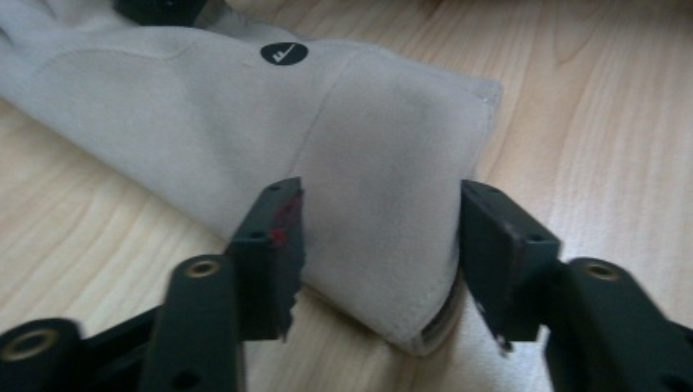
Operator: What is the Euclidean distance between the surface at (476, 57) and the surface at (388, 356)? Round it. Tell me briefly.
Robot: ~12 cm
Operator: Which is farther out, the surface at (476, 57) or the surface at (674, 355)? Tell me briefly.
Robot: The surface at (476, 57), I'd say.
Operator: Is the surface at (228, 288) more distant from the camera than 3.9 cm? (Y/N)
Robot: Y.
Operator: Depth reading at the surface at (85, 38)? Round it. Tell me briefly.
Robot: 11 cm from the camera.
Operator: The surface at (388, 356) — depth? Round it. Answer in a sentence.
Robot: That's 10 cm.
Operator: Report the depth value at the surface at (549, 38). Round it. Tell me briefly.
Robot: 15 cm, roughly.
